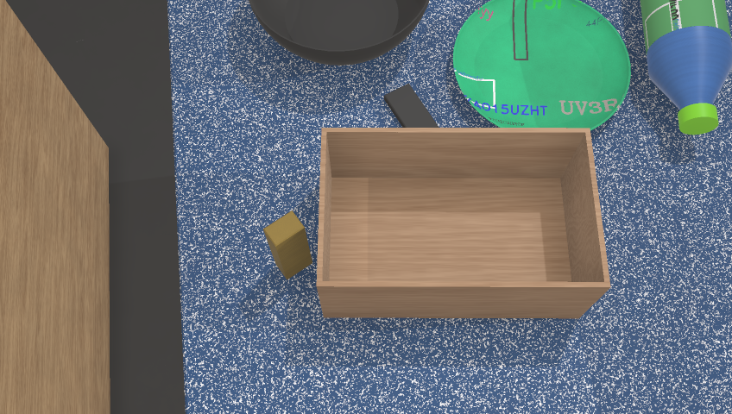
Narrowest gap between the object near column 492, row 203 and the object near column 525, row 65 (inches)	1 inch
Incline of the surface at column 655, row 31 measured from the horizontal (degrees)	69 deg
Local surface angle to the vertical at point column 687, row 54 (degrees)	51 deg
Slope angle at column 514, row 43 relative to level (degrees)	0 deg
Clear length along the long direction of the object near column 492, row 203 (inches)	8 inches
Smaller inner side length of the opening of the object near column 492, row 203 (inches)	5 inches
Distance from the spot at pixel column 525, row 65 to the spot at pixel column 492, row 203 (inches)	6 inches
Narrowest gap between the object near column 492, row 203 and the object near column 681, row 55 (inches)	4 inches
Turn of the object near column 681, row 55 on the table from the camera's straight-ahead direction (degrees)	4 deg
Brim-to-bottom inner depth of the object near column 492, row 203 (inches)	3 inches
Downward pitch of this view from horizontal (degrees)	67 deg
